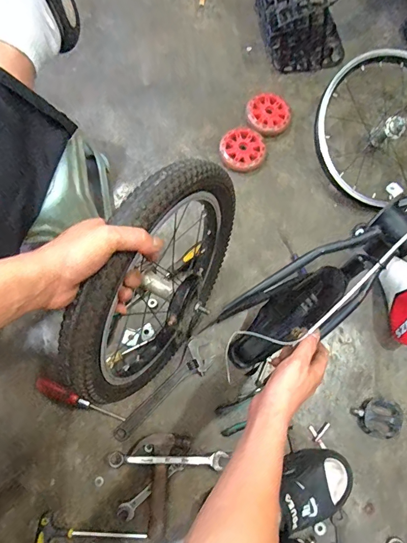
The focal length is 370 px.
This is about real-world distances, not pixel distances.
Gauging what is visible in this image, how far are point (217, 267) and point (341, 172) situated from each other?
1.121 feet

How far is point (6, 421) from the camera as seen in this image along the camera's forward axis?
0.692 m

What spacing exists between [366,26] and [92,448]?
1152 millimetres

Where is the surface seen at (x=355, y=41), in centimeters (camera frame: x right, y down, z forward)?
(38.1, -56.6, 97.5)

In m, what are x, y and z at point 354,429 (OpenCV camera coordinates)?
(0.297, 0.311, 0.695)

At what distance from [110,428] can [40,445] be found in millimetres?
132

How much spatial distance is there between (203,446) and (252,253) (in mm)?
408

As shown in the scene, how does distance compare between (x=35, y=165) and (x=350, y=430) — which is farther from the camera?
(x=350, y=430)

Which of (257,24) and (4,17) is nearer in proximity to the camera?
(4,17)

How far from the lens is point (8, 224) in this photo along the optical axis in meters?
0.535

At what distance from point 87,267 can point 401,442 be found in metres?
0.681

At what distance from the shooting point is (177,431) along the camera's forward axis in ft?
2.257

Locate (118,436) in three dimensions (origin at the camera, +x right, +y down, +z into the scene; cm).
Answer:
(-16.0, 31.4, 67.9)

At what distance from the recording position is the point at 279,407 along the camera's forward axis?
1.394 feet

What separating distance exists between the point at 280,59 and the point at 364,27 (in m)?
0.280

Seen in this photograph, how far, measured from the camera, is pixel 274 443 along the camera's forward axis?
0.389 meters

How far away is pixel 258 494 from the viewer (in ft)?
1.099

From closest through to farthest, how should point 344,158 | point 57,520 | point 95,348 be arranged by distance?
point 95,348 < point 57,520 < point 344,158

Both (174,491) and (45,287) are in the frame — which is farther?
(174,491)

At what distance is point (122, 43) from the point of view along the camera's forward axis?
0.963 metres

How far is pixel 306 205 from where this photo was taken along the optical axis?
836mm

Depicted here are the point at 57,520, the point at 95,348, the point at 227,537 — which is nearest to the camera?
the point at 227,537

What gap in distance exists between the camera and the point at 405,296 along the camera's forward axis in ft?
2.241
